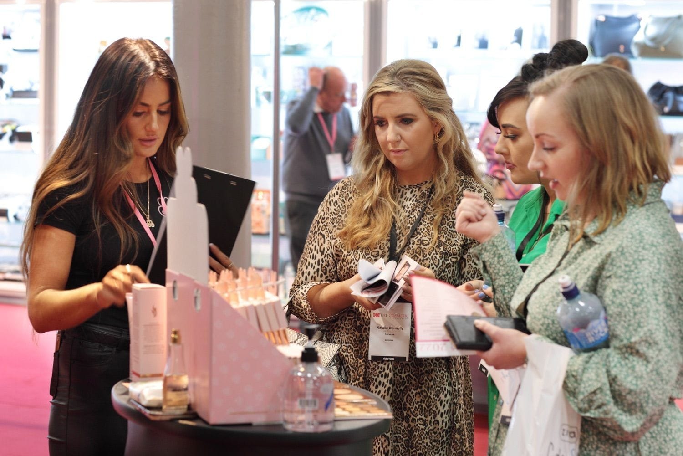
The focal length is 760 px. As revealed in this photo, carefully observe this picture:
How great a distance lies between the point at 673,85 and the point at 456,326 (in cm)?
504

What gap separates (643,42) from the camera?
5887 millimetres

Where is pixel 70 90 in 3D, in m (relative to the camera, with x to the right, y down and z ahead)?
(-2.43, -1.23, 6.79)

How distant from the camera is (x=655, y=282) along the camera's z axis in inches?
59.2

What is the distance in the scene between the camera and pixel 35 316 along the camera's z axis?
2.11m

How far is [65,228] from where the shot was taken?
2.13 m

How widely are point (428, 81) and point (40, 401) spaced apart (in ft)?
11.2

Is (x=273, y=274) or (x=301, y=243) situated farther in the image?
(x=301, y=243)

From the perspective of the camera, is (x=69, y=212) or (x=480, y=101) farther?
(x=480, y=101)

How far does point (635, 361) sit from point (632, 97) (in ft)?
1.82

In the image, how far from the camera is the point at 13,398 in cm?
475

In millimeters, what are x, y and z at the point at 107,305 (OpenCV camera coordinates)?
(-614, 203, 1984)

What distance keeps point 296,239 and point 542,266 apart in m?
4.57

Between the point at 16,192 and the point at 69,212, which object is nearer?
the point at 69,212

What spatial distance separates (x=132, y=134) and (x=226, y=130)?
116 centimetres

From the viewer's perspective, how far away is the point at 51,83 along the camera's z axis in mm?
6734

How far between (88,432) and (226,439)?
0.73 meters

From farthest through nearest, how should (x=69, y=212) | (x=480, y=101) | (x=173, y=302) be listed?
(x=480, y=101)
(x=69, y=212)
(x=173, y=302)

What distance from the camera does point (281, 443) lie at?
60.3 inches

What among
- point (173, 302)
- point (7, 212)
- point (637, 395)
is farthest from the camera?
point (7, 212)

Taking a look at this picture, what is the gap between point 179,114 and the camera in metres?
2.43

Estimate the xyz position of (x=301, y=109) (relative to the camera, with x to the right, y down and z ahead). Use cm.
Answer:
(-33, -98, 622)

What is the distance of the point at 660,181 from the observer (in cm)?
164
